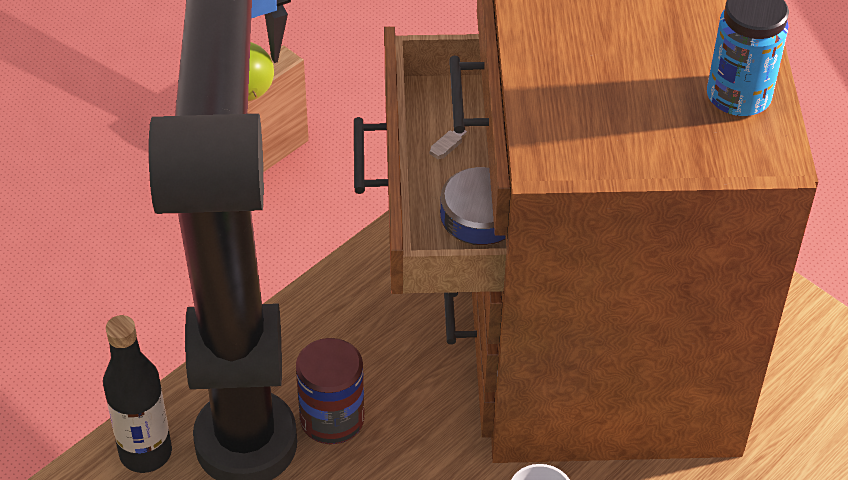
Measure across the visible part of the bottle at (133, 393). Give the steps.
Actual size ≈ 5.9 cm
Opposite edges: (106, 399), (161, 388)
Apparent size = √((161 - 106)² + (399 - 388)²) = 56 px
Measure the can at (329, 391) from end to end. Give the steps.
Actual size ≈ 12.4 cm
Opposite edges: (329, 338), (329, 443)
Apparent size = 443 - 338 = 105 px
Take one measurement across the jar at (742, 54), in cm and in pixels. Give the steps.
Actual size ≈ 6.3 cm
Opposite edges: (714, 49), (780, 61)
Apparent size = √((780 - 714)² + (61 - 49)²) = 67 px
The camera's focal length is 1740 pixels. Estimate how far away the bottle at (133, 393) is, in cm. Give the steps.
Distance from the camera = focal length · actual size / apparent size = 1740 · 5.9 / 56 = 183.3 cm
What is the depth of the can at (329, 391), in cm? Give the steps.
Distance from the camera = focal length · actual size / apparent size = 1740 · 12.4 / 105 = 205.5 cm
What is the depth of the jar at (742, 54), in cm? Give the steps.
Distance from the camera = focal length · actual size / apparent size = 1740 · 6.3 / 67 = 163.6 cm
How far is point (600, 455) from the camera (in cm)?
196.2
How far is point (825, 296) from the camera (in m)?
2.12
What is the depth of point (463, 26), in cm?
380.9
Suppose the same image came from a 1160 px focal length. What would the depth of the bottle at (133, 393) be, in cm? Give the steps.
Distance from the camera = focal length · actual size / apparent size = 1160 · 5.9 / 56 = 122.2 cm
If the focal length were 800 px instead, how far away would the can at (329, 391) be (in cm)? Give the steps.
Distance from the camera = focal length · actual size / apparent size = 800 · 12.4 / 105 = 94.5 cm
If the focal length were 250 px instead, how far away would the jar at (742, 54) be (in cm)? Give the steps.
Distance from the camera = focal length · actual size / apparent size = 250 · 6.3 / 67 = 23.5 cm
